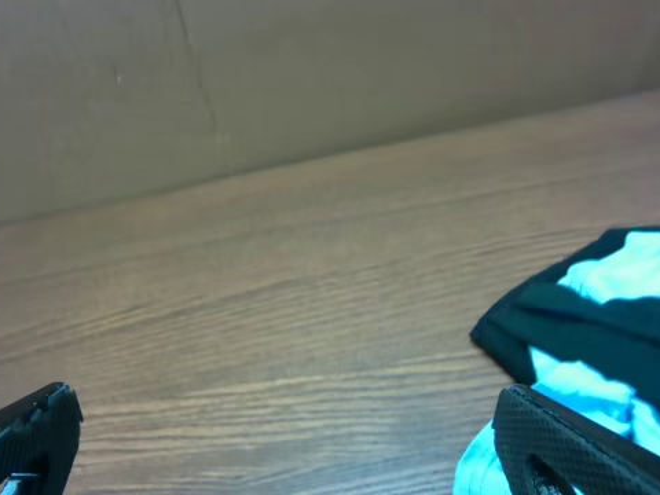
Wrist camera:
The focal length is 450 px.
How far laterally do the gripper fingers have to travel to be aligned with the light blue cloth located at x=652, y=268? -> Maybe 27.9 centimetres right.
